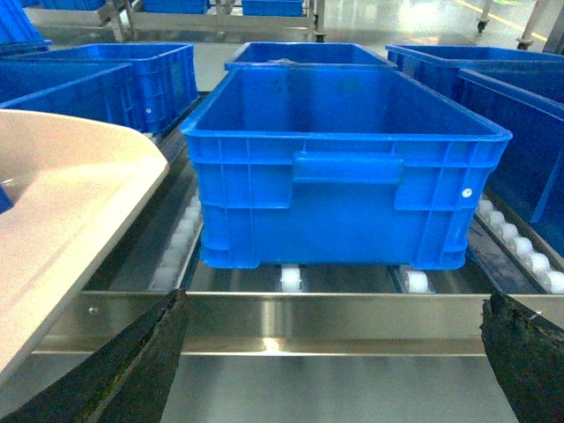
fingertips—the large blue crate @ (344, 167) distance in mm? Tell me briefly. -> The fingertips are 249 millimetres from the large blue crate @ (344, 167).
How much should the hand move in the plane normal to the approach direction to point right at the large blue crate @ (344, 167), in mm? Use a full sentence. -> It's 40 millimetres to the right and 56 millimetres down in the gripper's frame.
